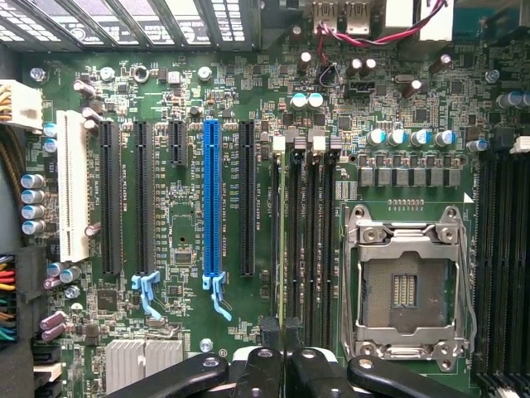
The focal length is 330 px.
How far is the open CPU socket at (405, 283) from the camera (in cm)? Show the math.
True size: about 8.5 cm
Endpoints: (405, 359), (406, 222)
Apparent size = sqrt((406 - 405)^2 + (359 - 222)^2) = 137 px
Distance from the camera = focal length * true size / apparent size = 330 * 8.5 / 137 = 20.5 cm
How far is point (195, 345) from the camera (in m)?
0.205
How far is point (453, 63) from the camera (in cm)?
19.6
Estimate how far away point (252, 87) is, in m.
0.197
